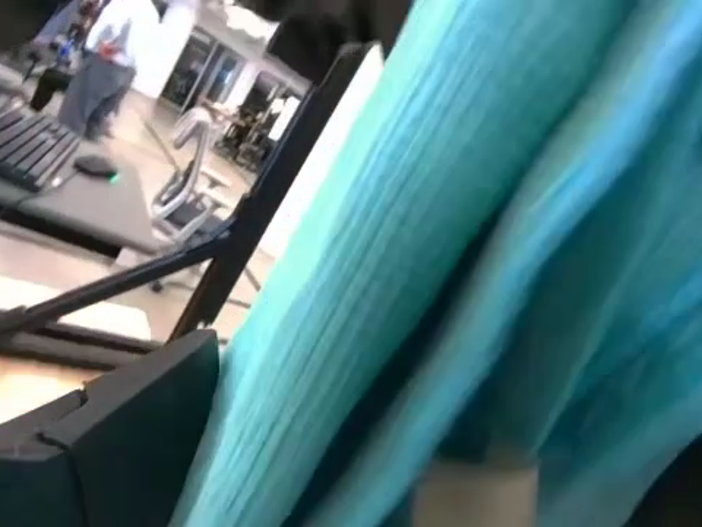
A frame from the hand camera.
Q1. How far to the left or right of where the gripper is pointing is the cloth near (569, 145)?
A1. right 1.7 cm

